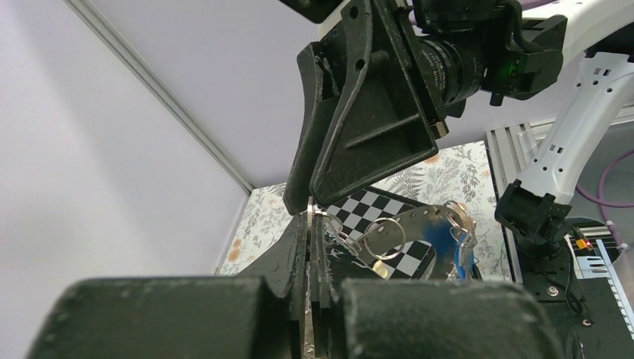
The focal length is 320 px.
Operator: In this picture, how far from the camera is the spot at (394,92), in meters? Use a full sentence.
Robot: In camera coordinates, the spot at (394,92) has a depth of 0.185 m.
Operator: In this picture, how far from the camera is the spot at (564,301), in meters? Use a full sentence.
Robot: In camera coordinates, the spot at (564,301) has a depth of 0.473 m.
Operator: In this picture, how far from the camera is the spot at (90,28), in meters? Use a full sentence.
Robot: In camera coordinates, the spot at (90,28) has a depth of 0.724 m.
Operator: In this picture, how far from the camera is the spot at (34,318), in meters? Use a full sentence.
Robot: In camera coordinates, the spot at (34,318) has a depth of 0.557 m.
Operator: In this picture, how far from the camera is the spot at (599,205), in meters? Use a full sentence.
Robot: In camera coordinates, the spot at (599,205) has a depth of 0.544 m.
